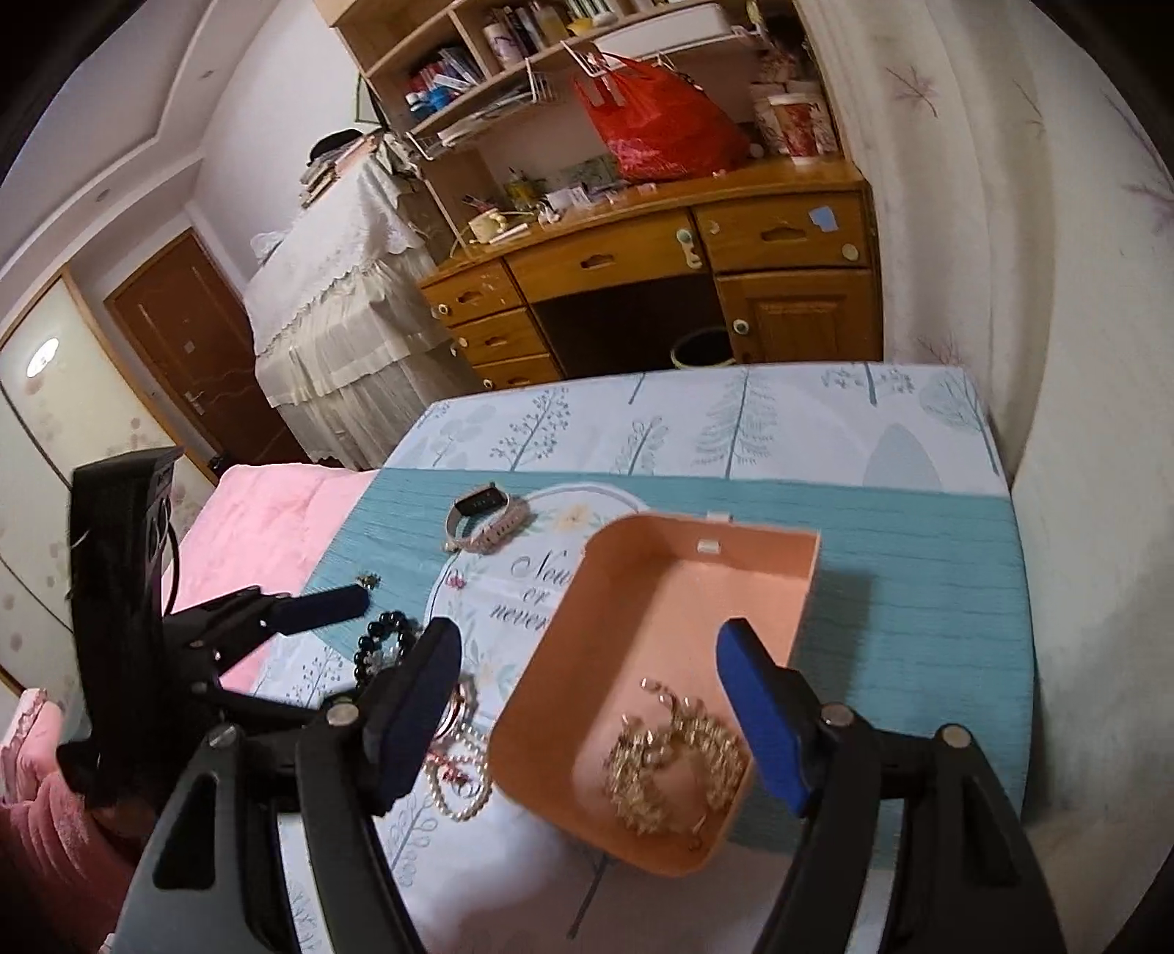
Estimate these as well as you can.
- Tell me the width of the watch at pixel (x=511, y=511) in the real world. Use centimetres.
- About 7.7 centimetres
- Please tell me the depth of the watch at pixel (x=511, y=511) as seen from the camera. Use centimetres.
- About 37.0 centimetres
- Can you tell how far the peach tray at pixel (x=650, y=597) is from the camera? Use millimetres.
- About 278 millimetres
